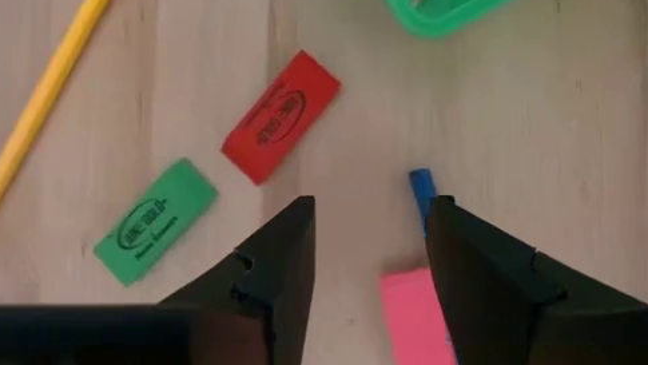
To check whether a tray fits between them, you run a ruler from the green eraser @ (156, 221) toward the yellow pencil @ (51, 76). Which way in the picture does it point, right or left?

Left

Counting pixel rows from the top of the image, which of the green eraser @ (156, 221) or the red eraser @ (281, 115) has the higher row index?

The green eraser

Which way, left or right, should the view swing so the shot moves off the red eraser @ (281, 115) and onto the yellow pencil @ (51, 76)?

Left

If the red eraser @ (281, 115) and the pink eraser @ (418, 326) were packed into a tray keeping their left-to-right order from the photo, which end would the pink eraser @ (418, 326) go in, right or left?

Right

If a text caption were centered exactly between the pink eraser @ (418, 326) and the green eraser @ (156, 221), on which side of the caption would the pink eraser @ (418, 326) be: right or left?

Right

